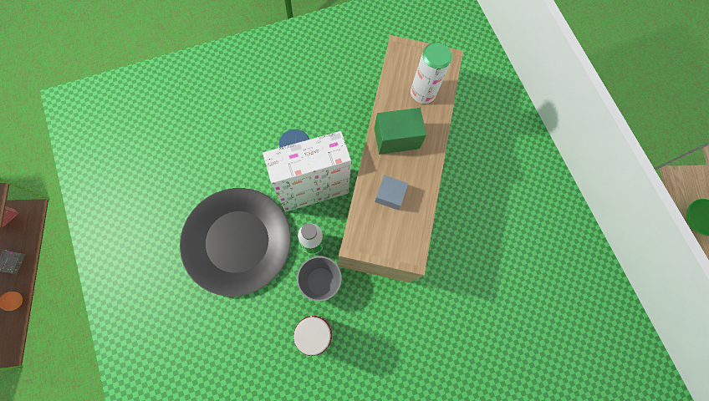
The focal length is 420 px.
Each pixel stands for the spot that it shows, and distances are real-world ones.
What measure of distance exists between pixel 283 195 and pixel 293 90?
0.330 m

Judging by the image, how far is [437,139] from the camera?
841mm

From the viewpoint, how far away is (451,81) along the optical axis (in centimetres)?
87.9

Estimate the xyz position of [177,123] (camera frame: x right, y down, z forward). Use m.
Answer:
(-0.422, -0.185, 1.005)

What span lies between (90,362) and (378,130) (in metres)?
1.609

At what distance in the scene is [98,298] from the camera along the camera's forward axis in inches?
35.01

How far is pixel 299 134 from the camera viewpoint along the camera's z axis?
0.902 m

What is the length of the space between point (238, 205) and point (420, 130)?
44.3cm

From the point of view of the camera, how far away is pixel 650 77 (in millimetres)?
2146

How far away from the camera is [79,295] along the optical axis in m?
1.746

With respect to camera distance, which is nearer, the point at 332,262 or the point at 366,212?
the point at 366,212

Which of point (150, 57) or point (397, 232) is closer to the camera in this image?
point (397, 232)

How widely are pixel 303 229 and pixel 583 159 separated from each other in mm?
651

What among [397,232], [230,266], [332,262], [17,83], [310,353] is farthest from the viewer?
[17,83]

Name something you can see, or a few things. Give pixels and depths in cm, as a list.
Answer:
- cup (318,278): 91.5 cm
- box (309,170): 76.2 cm
- jar (313,335): 74.6 cm
- can (431,72): 75.0 cm

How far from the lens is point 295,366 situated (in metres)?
0.869

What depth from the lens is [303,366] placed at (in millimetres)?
870

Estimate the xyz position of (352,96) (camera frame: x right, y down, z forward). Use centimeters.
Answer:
(-0.5, -25.8, 104.3)
